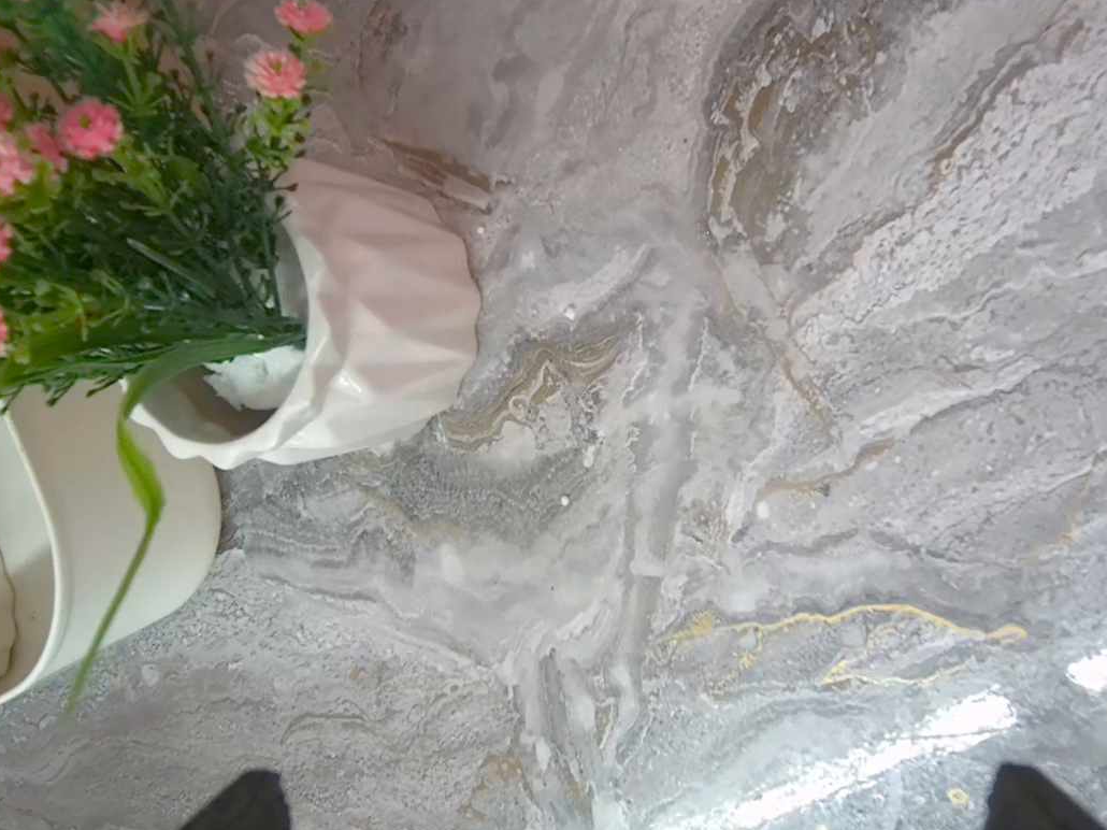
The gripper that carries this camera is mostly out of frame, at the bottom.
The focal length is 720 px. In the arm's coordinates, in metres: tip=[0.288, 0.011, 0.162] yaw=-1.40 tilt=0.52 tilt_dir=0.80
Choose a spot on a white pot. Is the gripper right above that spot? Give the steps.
White pot: at (392, 301)
Spot straight below the gripper: (777, 540)
Error right in the image ≈ -0.107 m
Error up in the image ≈ 0.071 m
Image right, in the arm's axes = (cos(yaw), sin(yaw)) = (cos(-1.40), sin(-1.40)) = (0.170, -0.985)
Image up, in the arm's axes = (-sin(yaw), cos(yaw)) = (0.985, 0.170)
Move = error right × image right + error up × image up = -0.107 × (0.170, -0.985) + 0.071 × (0.985, 0.170) = (0.052, 0.117) m
Goal = tip + move = (0.288, 0.011) + (0.052, 0.117) = (0.340, 0.128) m
Length of the move = √(0.052² + 0.117²) = 0.128 m
Lined up (within 0.02 m)? 0.128 ≥ 0.02, so no
